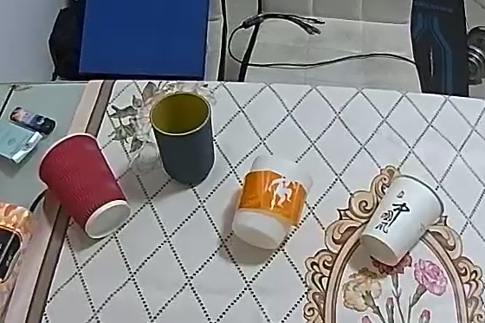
How long is the upright dark cup physically (centimetres)? Round it. Just the number.
12
need width of the upright dark cup
(Unit: centimetres) Round it. Just the number.
7
Could you estimate how far the upright dark cup is from the camera (centimetres)? Round it. Just the number.
58
